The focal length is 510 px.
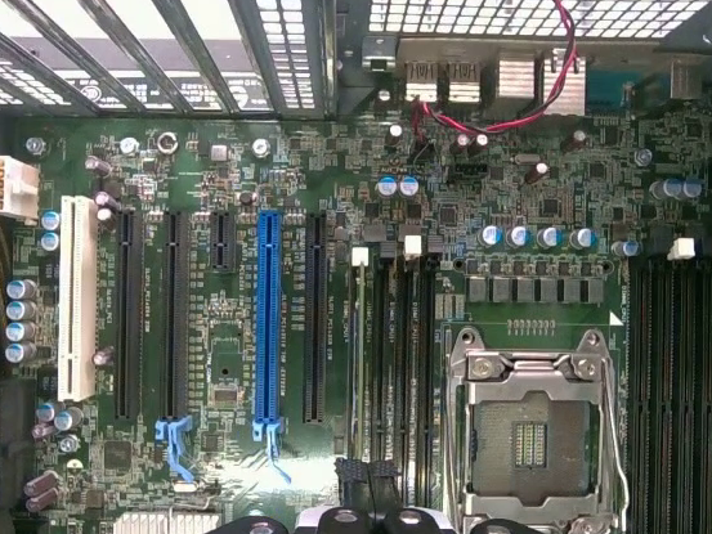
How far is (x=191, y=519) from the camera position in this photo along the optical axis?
0.212m

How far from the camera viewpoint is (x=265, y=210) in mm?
221

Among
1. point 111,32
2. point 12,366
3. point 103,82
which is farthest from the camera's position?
point 12,366

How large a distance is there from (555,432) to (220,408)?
0.148 metres

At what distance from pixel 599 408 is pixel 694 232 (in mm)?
88

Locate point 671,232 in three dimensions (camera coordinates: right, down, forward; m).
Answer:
(0.138, -0.015, 0.224)

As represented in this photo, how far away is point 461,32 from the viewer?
192 mm

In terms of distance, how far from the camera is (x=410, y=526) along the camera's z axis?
9.5cm

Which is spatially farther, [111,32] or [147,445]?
[147,445]

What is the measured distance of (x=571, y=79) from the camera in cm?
20.3

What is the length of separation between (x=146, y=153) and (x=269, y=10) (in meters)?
0.112

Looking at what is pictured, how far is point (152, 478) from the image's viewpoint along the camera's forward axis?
0.217m

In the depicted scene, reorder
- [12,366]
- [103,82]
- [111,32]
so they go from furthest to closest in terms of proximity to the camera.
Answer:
[12,366]
[103,82]
[111,32]

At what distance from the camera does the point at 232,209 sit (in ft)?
0.737

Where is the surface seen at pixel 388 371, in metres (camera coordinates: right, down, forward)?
(0.014, 0.046, 0.222)

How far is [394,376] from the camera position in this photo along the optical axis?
0.728 ft

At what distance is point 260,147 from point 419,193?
0.073 metres

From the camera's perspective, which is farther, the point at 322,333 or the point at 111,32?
the point at 322,333

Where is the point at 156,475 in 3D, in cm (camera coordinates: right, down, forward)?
(-8.9, 9.3, 21.8)

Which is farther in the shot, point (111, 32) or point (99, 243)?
point (99, 243)

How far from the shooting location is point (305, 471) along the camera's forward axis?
0.220m

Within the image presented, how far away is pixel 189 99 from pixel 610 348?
0.212 meters
